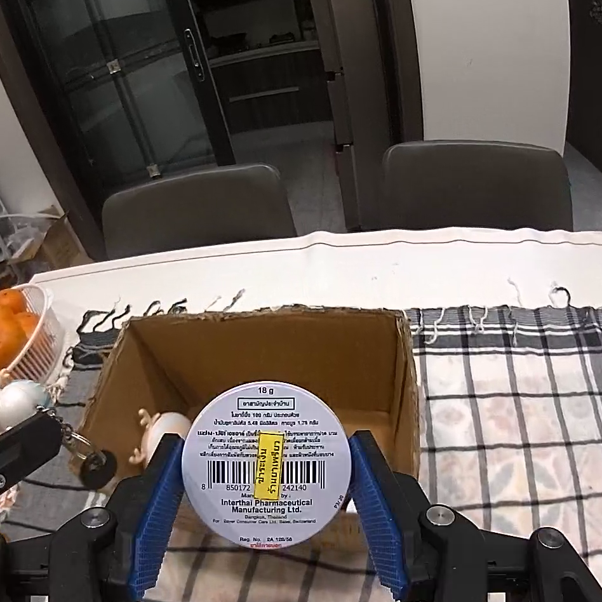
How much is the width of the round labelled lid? 0.048 metres
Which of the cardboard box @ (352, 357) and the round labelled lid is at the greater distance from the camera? The cardboard box
